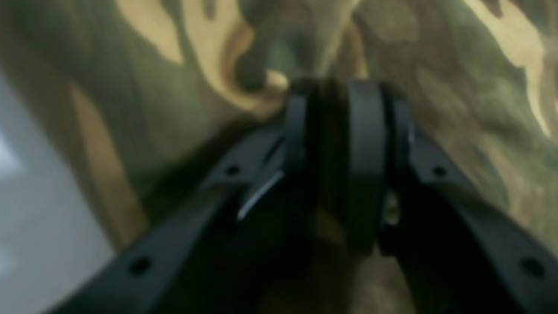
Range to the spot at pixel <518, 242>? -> The z-distance from the camera to the spot at pixel <518, 242> is 62 mm.
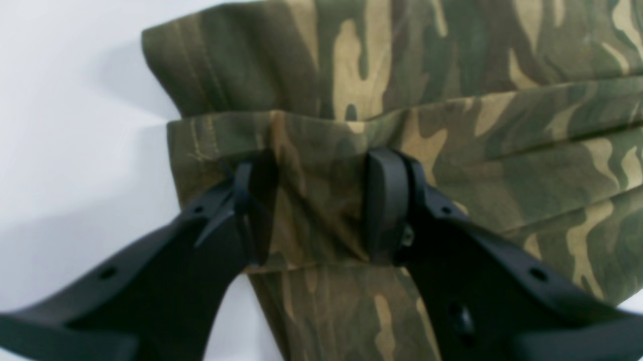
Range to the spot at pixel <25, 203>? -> The z-distance from the camera to the spot at pixel <25, 203> is 113 mm.
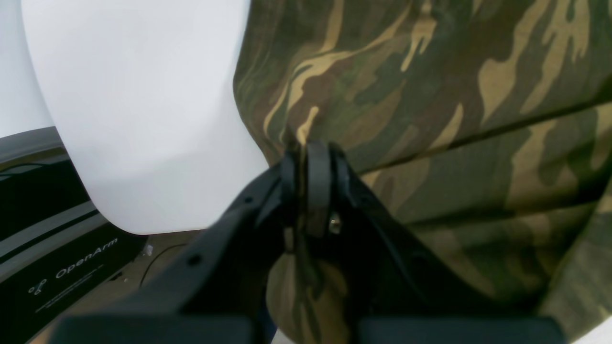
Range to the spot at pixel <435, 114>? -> The z-distance from the camera to the spot at pixel <435, 114> is 147 mm.
